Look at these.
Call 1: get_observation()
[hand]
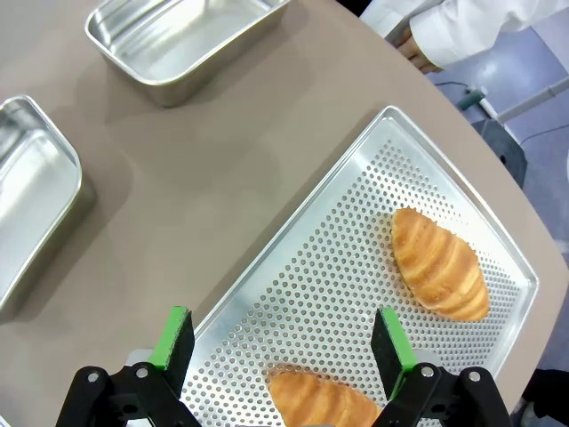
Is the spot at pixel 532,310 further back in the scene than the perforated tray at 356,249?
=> Yes
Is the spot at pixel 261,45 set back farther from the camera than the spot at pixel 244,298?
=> Yes
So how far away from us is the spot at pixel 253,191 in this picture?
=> 27.3 cm
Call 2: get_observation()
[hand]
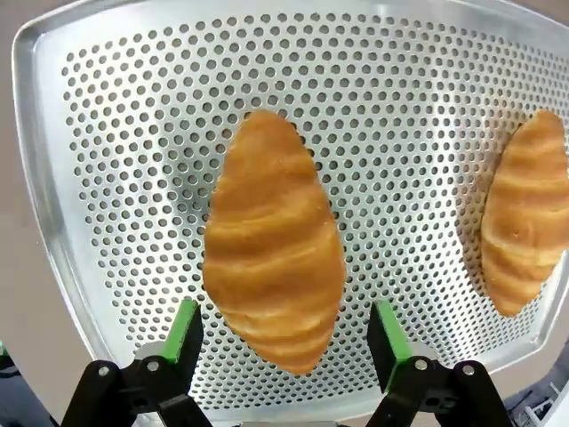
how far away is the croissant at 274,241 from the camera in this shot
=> 13.1 cm
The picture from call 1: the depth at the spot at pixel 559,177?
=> 159.7 cm
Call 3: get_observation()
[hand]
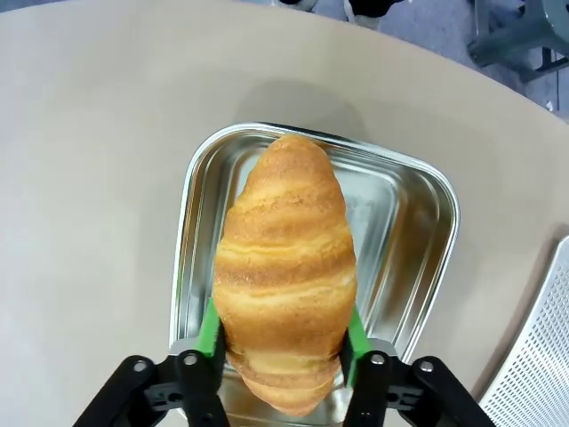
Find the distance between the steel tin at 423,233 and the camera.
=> 16.5 cm
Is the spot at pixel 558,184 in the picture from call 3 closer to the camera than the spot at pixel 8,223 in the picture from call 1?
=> Yes
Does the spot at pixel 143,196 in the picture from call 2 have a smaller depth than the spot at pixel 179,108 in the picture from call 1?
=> Yes
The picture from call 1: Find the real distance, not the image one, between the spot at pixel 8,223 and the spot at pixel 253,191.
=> 23.6 cm
